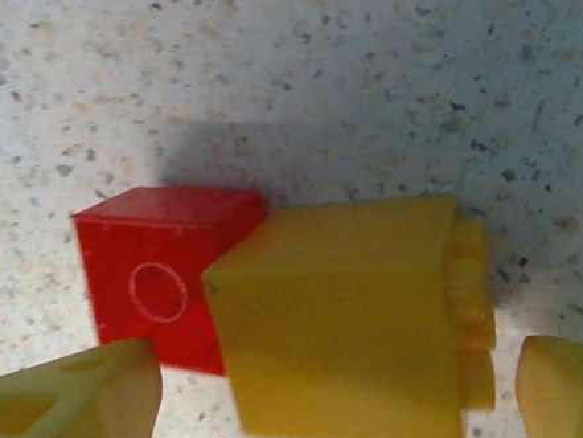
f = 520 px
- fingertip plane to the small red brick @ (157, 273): 1.1 cm.
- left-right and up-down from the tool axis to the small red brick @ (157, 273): 3.4 cm to the left and 1.2 cm up.
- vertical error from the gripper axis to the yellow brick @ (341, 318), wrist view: 1.8 cm up.
